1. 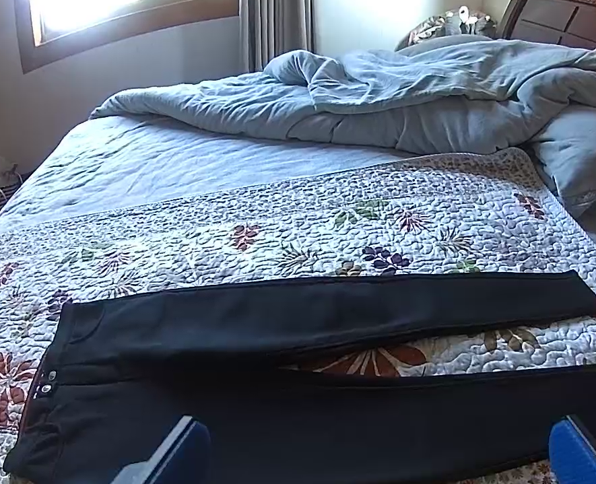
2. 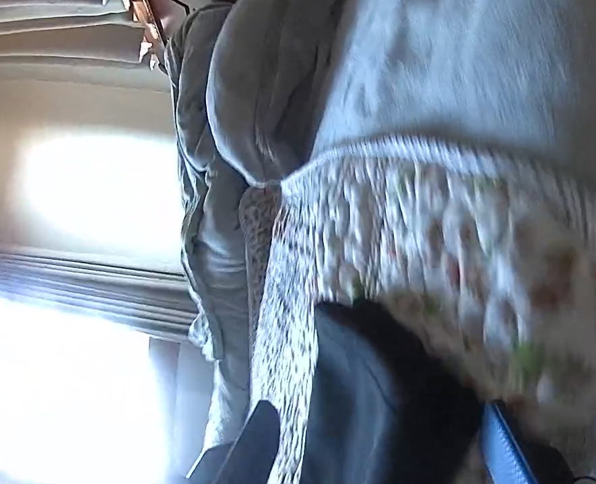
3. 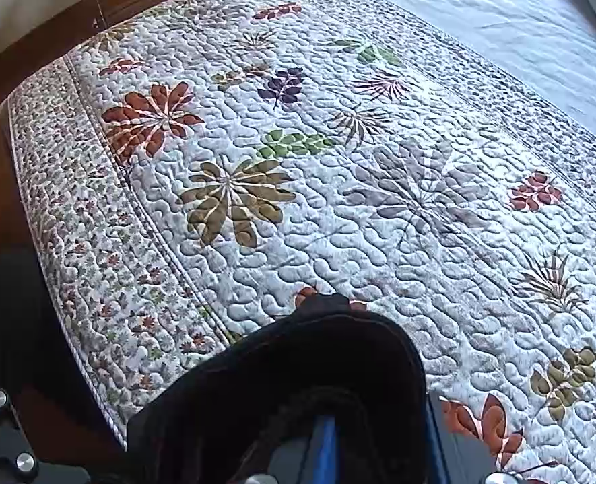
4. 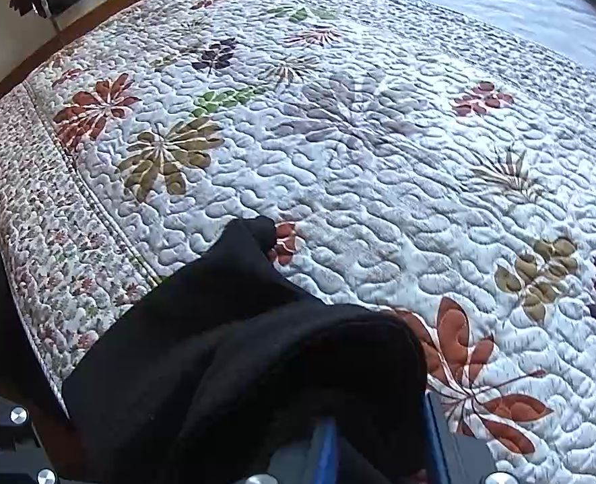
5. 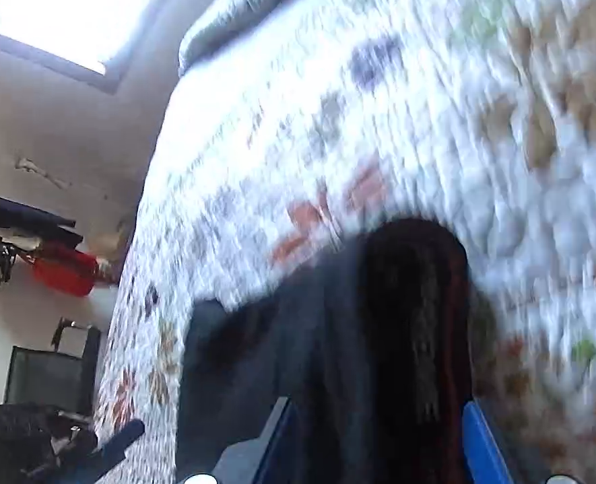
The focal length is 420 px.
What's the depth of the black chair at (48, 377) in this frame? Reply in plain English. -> 2.181 m or so.
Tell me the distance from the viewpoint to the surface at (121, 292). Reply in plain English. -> 1.142 m from the camera.
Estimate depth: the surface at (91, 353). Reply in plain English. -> It's 2.157 m away.
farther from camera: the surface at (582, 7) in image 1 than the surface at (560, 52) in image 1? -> yes
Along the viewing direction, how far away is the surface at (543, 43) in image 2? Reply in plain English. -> I'd estimate 0.112 m.
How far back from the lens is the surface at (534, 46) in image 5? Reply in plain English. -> Estimated at 0.184 m.
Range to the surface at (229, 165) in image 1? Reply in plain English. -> Approximately 1.145 m.
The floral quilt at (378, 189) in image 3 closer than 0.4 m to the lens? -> no
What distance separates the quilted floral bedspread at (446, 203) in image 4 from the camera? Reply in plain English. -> Close to 0.360 m.
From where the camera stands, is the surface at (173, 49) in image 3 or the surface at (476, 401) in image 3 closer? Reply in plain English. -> The surface at (476, 401) in image 3, it seems.
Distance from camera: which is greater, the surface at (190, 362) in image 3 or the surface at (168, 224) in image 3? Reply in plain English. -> The surface at (168, 224) in image 3 is further away.
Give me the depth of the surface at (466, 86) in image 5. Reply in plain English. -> The surface at (466, 86) in image 5 sits about 0.220 m away.
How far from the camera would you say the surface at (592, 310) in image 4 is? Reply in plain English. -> I'd say 0.272 m.
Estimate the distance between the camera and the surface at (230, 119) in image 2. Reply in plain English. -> Somewhere near 0.598 m.
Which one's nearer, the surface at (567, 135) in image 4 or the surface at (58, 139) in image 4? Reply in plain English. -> The surface at (567, 135) in image 4 is nearer the lens.
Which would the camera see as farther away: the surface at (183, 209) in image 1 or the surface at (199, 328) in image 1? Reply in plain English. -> The surface at (183, 209) in image 1, by depth.
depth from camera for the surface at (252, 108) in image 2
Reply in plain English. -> I'd say 0.581 m.
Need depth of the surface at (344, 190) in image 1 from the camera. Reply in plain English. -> The camera is 0.914 m from the surface at (344, 190) in image 1.
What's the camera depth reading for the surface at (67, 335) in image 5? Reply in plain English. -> It's about 2.247 m away.
